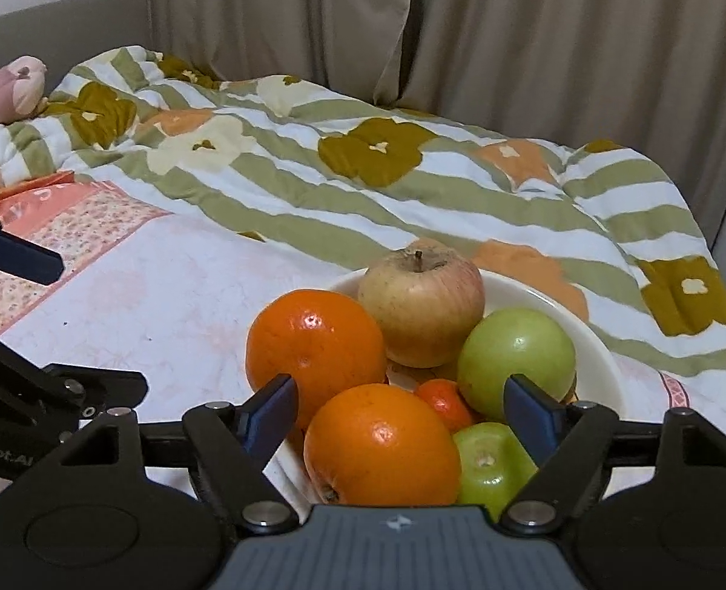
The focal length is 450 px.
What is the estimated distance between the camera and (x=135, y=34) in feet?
4.450

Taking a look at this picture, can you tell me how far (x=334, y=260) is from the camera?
66.2cm

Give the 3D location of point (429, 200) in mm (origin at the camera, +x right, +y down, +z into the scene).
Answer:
(119, -172, 802)

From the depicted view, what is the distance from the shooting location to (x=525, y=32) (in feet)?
3.456

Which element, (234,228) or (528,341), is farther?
(234,228)

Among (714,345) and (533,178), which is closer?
(714,345)

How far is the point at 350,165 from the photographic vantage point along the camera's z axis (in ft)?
3.025

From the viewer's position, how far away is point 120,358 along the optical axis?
0.856 ft

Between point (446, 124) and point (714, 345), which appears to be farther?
point (446, 124)

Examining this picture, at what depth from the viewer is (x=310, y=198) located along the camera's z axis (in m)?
0.816

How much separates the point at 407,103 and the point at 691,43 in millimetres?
862

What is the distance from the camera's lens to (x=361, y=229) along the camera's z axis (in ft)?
2.377

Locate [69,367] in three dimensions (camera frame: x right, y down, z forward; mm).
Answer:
(-104, 26, 134)

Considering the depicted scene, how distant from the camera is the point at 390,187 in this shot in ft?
2.773

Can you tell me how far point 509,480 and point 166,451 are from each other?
0.130m

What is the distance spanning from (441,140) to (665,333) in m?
0.580

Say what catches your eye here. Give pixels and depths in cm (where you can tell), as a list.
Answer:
- white bowl (597, 351): 24.9 cm
- reddish apple (421, 310): 23.4 cm
- green apple (516, 359): 19.1 cm
- small mandarin (444, 401)

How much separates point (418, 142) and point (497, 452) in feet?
2.754
